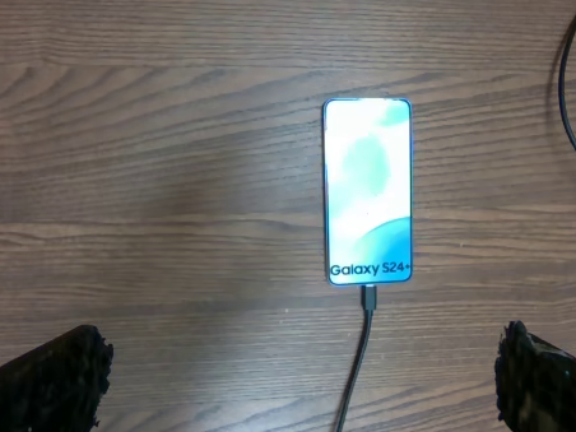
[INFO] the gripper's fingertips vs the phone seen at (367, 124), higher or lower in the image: Lower.
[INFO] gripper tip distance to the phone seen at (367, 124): 274 mm.
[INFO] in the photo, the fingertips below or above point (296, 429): Above.
